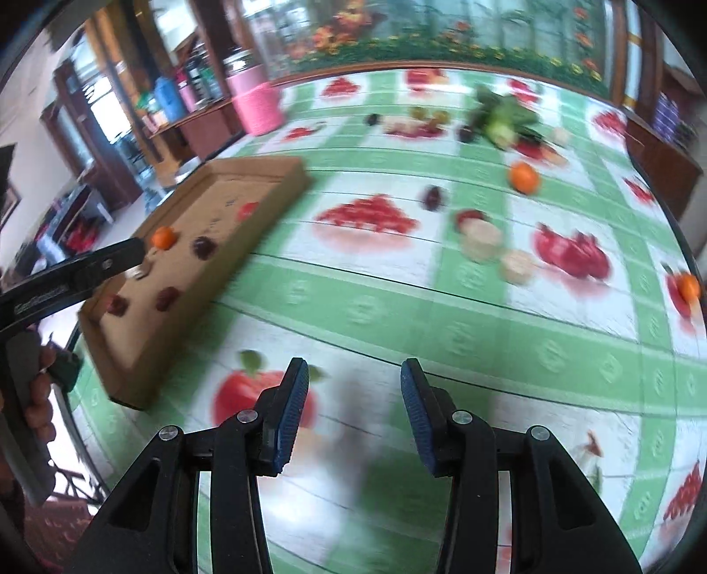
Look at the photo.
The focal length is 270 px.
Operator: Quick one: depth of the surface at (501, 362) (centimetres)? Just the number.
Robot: 14.9
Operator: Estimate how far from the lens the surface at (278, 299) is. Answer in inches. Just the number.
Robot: 8.2
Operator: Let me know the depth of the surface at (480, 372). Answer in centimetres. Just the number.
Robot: 14.9
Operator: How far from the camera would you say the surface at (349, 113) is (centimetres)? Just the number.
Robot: 43.0
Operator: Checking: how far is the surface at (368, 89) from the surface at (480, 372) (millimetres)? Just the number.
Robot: 562
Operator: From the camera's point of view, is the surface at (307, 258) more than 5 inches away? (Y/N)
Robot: Y
